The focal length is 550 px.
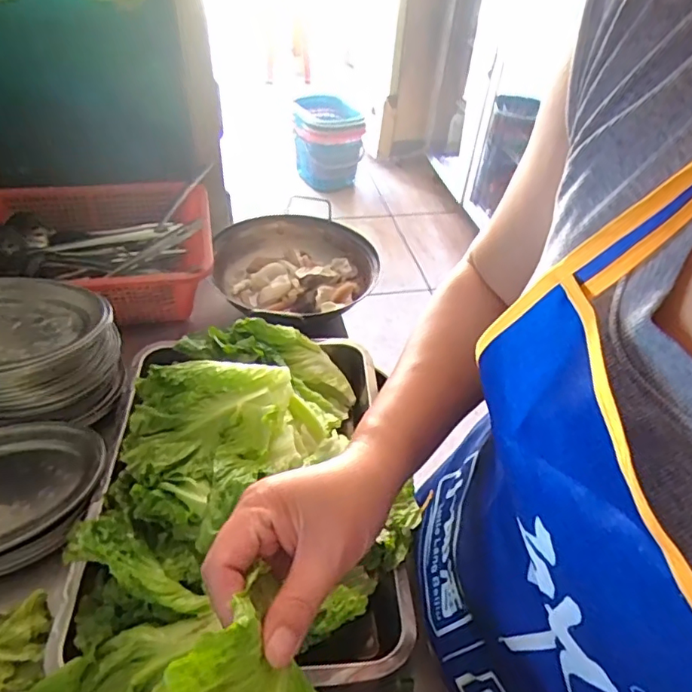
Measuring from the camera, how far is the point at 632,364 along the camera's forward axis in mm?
218

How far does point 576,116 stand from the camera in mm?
278

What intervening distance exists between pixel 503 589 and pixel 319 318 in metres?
0.48

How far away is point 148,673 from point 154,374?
0.27m

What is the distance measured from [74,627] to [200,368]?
0.794 ft

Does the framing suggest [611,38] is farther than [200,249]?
No

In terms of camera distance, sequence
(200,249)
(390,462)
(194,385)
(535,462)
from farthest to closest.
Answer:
1. (200,249)
2. (194,385)
3. (390,462)
4. (535,462)

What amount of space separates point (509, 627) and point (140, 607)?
287mm

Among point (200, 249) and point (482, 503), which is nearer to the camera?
point (482, 503)

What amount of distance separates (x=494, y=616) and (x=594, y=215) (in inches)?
9.33

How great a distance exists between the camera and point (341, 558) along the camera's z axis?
0.957 ft

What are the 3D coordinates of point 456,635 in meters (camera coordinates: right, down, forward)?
(0.077, 0.203, 0.383)

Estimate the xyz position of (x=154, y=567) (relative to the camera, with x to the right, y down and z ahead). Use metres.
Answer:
(-0.155, 0.180, 0.443)

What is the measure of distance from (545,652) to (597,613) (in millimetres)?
94

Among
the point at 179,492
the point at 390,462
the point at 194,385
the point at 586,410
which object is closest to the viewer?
the point at 586,410

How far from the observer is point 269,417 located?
1.574 feet

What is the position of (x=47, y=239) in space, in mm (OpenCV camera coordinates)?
(-458, -164, 836)

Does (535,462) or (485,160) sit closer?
(535,462)

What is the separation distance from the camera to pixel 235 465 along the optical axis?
1.549 ft

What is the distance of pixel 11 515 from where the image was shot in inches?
20.42

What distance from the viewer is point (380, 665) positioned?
0.44m

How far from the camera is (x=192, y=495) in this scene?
465 millimetres

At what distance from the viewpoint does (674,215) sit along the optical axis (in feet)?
0.68
